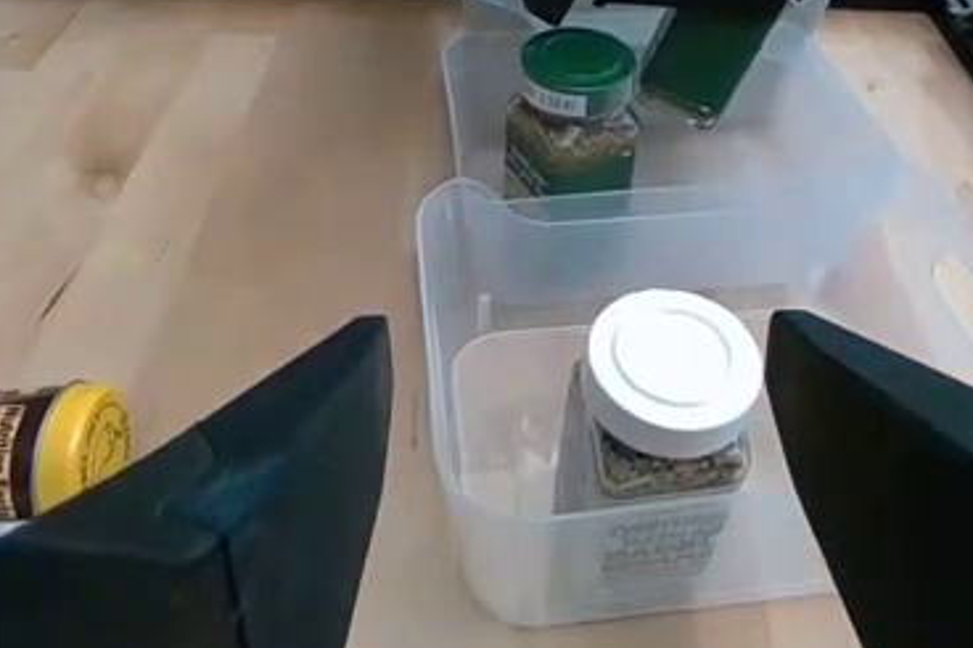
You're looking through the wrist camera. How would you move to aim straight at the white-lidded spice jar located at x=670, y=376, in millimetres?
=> Right: 29 mm; down: 60 mm.
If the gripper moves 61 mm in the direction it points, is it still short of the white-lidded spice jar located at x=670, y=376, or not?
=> Yes.
